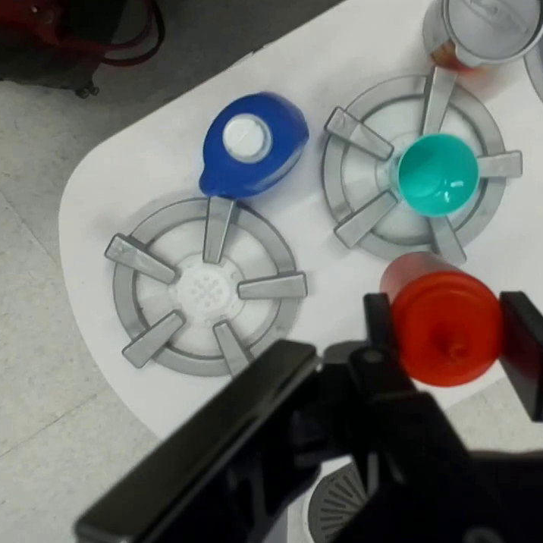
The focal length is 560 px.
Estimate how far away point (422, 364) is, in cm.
16.6
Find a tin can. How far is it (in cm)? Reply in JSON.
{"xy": [482, 32], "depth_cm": 33.4}
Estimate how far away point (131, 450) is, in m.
0.900
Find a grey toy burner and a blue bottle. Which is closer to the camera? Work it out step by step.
Grey toy burner: at (209, 281), depth: about 39.7 cm
Blue bottle: at (256, 139), depth: about 26.9 cm
Compare the depths: 26.9 < 39.7
Closer to the camera: blue bottle
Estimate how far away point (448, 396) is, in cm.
48.8
